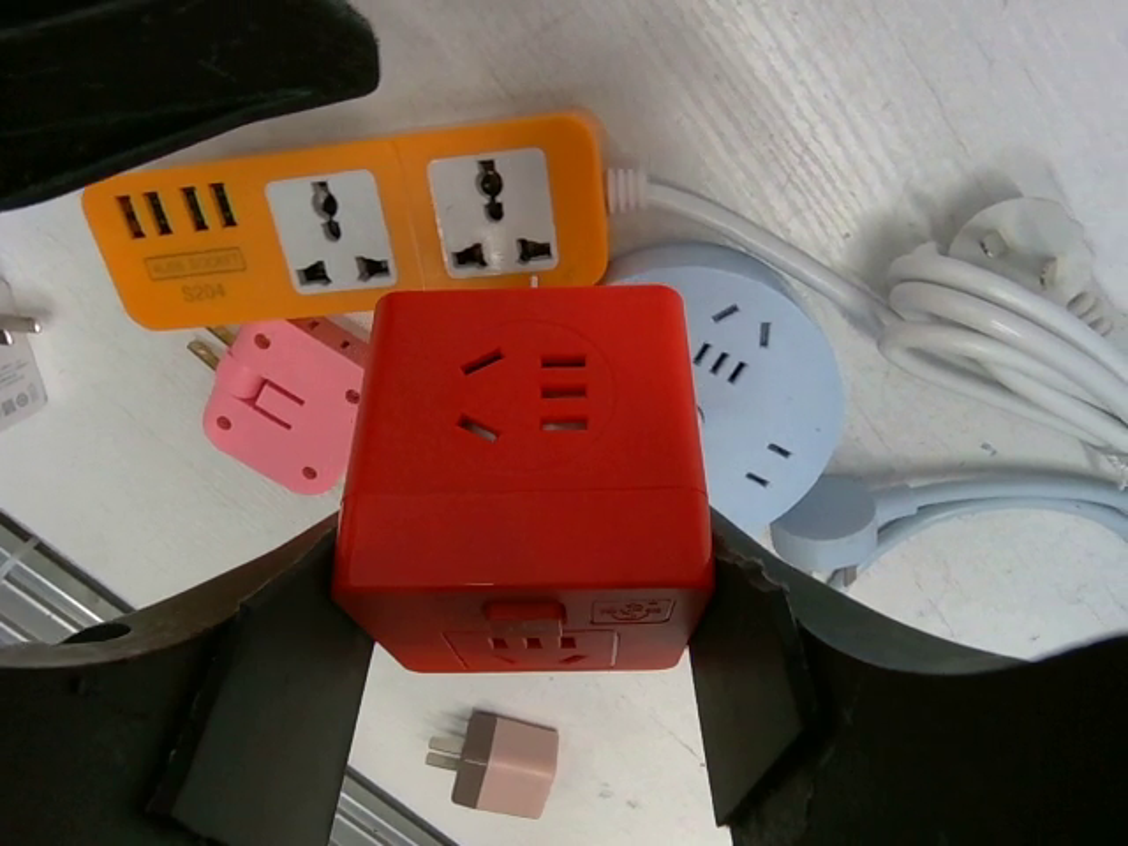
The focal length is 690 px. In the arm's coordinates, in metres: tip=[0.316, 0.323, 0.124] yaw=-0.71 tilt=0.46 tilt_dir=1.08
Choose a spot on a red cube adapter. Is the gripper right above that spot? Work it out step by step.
Red cube adapter: at (526, 510)
Spot straight below the gripper: (535, 510)
Error right in the picture ≈ 0.004 m
Error up in the picture ≈ 0.022 m
Picture right, in the arm's axes = (cos(yaw), sin(yaw)) = (cos(-0.71), sin(-0.71)) = (0.758, -0.652)
Picture up, in the arm's axes = (-sin(yaw), cos(yaw)) = (0.652, 0.758)
Move = error right · picture right + error up · picture up = 0.004 · (0.758, -0.652) + 0.022 · (0.652, 0.758) = (0.017, 0.014) m
New position = tip + move = (0.316, 0.323) + (0.017, 0.014) = (0.333, 0.337) m
Distance to move = √(0.017² + 0.014²) = 0.022 m
Lined up (within 0.02 m)? 0.022 ≥ 0.02, so no
